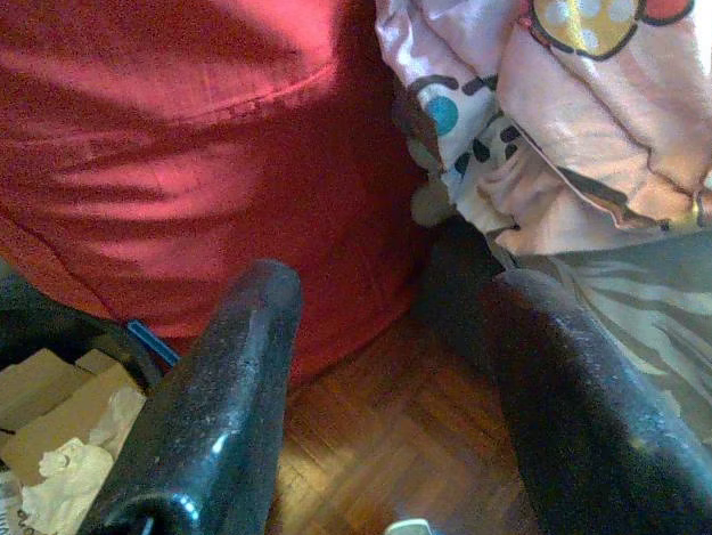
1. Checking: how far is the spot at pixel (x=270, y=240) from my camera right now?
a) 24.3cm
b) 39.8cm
b
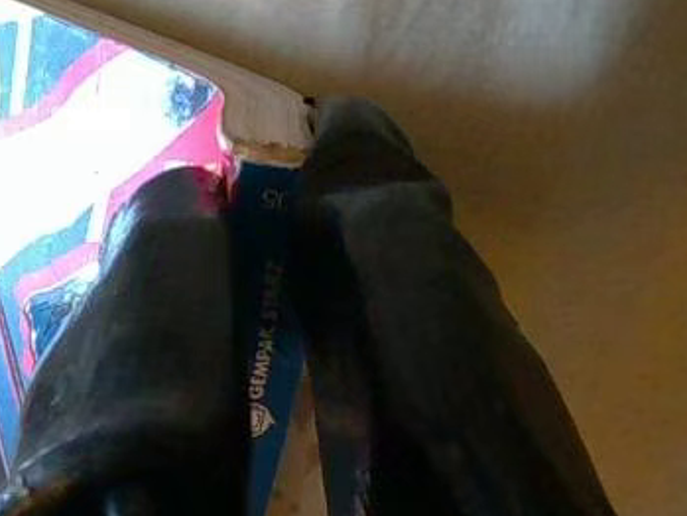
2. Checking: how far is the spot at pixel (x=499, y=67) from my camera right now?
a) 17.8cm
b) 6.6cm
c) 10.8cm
c
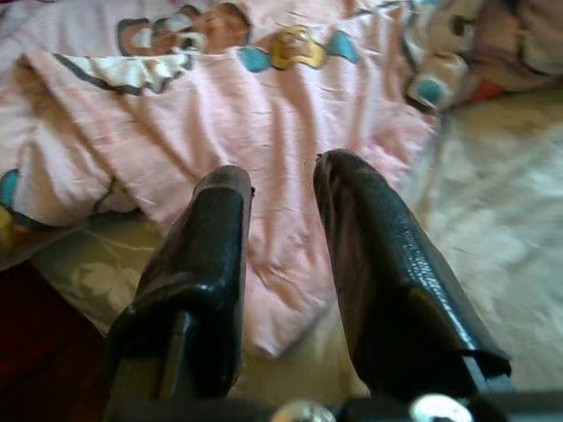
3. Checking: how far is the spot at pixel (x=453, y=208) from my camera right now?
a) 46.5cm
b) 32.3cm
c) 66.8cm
b
